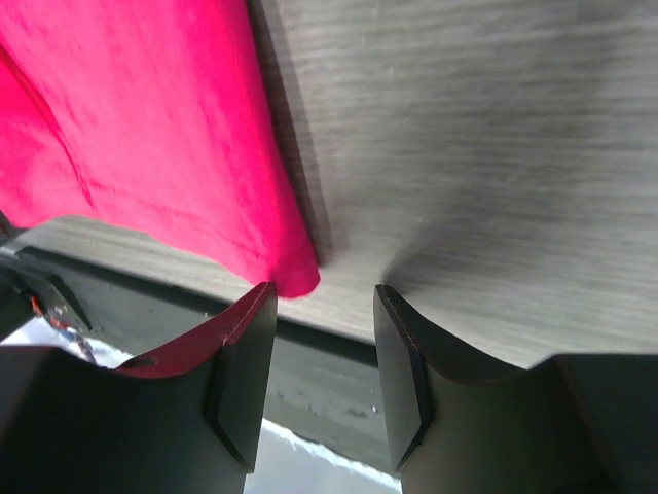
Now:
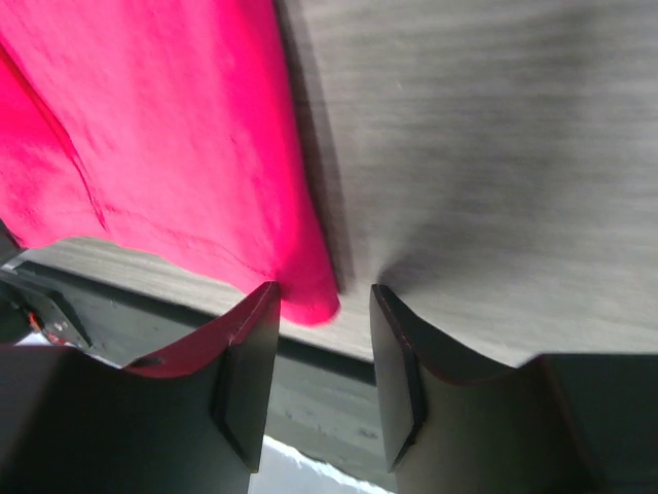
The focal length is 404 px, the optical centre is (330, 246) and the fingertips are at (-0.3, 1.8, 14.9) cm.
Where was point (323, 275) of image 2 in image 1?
[300, 247]
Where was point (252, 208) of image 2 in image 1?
[225, 177]
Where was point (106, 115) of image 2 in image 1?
[85, 87]
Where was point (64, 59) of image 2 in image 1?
[40, 29]
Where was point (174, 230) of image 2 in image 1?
[157, 205]
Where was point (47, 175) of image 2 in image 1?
[34, 152]
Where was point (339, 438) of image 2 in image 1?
[330, 418]
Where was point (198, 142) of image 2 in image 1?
[173, 110]
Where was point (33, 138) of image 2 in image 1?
[17, 114]
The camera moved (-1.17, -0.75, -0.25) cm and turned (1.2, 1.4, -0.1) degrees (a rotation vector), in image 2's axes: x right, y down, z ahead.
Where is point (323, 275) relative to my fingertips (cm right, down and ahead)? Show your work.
In image 1: (300, 247)
Lens distortion: small
Corrected for the turn = (300, 247) rotated by (-1.2, -1.4, 0.1) degrees = (290, 255)
Disparity in x = 290 - 323 = -33 px
Pixels from centre = 290 - 330 = -40 px
Depth = (focal length * move right - pixels from centre * move ahead) / disparity = (404 * (-1.17) - (-40) * (-0.25)) / (-33) = (-472.68 - 10) / (-33) = -482.68 / (-33) = 14.6 cm
Right of the camera = (x - centre x) * depth / focal length = (323 - 330) * 14.6 / 404 = -0.3 cm
Down from the camera = (y - centre y) * depth / focal length = (275 - 246) * 14.6 / 404 = 1.0 cm
From the fingertips = (right, down, depth) - fingertips = (-0.3, 1.0, 14.6) - (-0.3, 1.8, 14.9) = (0.0, -0.8, -0.3) cm
Between the fingers? yes
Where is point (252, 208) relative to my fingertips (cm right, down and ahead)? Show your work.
In image 1: (225, 177)
Lens distortion: small
Corrected for the turn = (225, 177) rotated by (-1.2, -1.4, 0.1) degrees = (215, 185)
Disparity in x = 215 - 252 = -37 px
Pixels from centre = 215 - 330 = -115 px
Depth = (focal length * move right - pixels from centre * move ahead) / disparity = (404 * (-1.17) - (-115) * (-0.25)) / (-37) = (-472.68 - 28.75) / (-37) = -501.43 / (-37) = 13.6 cm
Right of the camera = (x - centre x) * depth / focal length = (252 - 330) * 13.6 / 404 = -2.6 cm
Down from the camera = (y - centre y) * depth / focal length = (208 - 246) * 13.6 / 404 = -1.3 cm
From the fingertips = (right, down, depth) - fingertips = (-2.6, -1.3, 13.6) - (-0.3, 1.8, 14.9) = (-2.3, -3.1, -1.3) cm
Between the fingers? no
